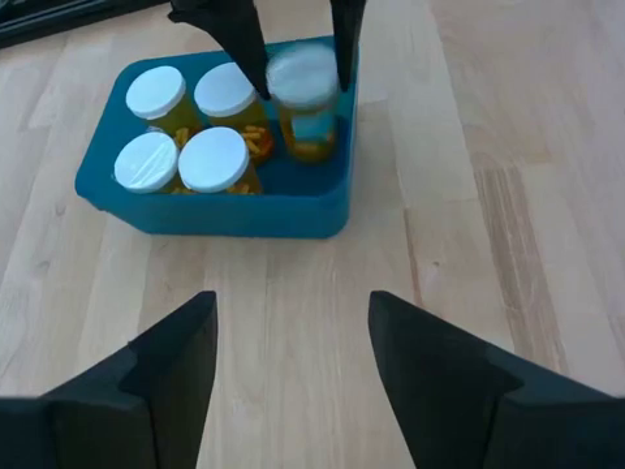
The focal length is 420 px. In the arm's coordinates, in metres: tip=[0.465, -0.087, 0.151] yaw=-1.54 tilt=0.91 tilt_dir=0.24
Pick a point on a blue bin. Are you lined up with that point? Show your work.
Blue bin: pixel (301, 210)
Spot straight below the gripper: (348, 405)
Error right in the picture ≈ -0.011 m
Error up in the picture ≈ 0.097 m
Picture right, in the arm's axes = (cos(yaw), sin(yaw)) = (cos(-1.54), sin(-1.54)) = (0.031, -1.000)
Picture up, in the arm's axes = (-sin(yaw), cos(yaw)) = (1.000, 0.031)
Move = error right * picture right + error up * picture up = -0.011 * (0.031, -1.000) + 0.097 * (1.000, 0.031) = (0.097, 0.014) m
New position = tip + move = (0.465, -0.087) + (0.097, 0.014) = (0.562, -0.073) m
Length of the move = sqrt(0.097^2 + 0.014^2) = 0.098 m
Lined up (within 0.02 m)? 0.098 >= 0.02, so no
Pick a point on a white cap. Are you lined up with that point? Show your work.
White cap: pixel (215, 154)
Spot straight below the gripper: (348, 405)
Error right in the picture ≈ -0.059 m
Error up in the picture ≈ 0.136 m
Picture right, in the arm's axes = (cos(yaw), sin(yaw)) = (cos(-1.54), sin(-1.54)) = (0.031, -1.000)
Picture up, in the arm's axes = (-sin(yaw), cos(yaw)) = (1.000, 0.031)
Move = error right * picture right + error up * picture up = -0.059 * (0.031, -1.000) + 0.136 * (1.000, 0.031) = (0.134, 0.063) m
New position = tip + move = (0.465, -0.087) + (0.134, 0.063) = (0.599, -0.024) m
Length of the move = sqrt(0.134^2 + 0.063^2) = 0.148 m
Lined up (within 0.02 m)? 0.148 >= 0.02, so no
